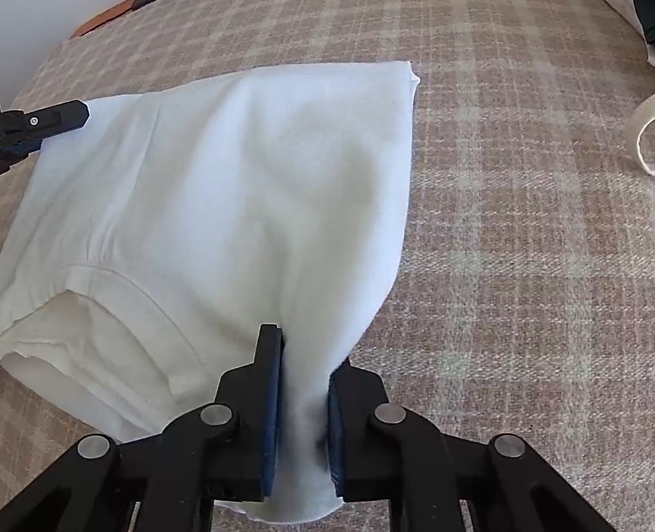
What's the distance from my viewpoint to the white folded garment at (226,167) in inches? A rough figure will do.
About 6 inches
what is distance between the white folded garment at (226,167) and point (497,286)
Use inches. A rough figure will do.
About 5 inches
Please estimate how far point (211,148) lies from point (371,343). Use inches. A rough figure will do.
About 4 inches
So how far away from us is point (211,148) in this picture in inches? A rough figure will do.
About 6 inches
Which is nearest the camera out of point (497,286) and point (105,227)?
Point (497,286)
Tell me the distance from the viewpoint to point (537,273). Use inches. A rough figure will do.
About 5 inches
How far away does point (274,321) sit from the point where this was shot in inches? A rough figure will do.
About 5 inches
Are the camera and point (506,139) separated by more than 5 inches? Write 1 for yes and 0 for no.
1
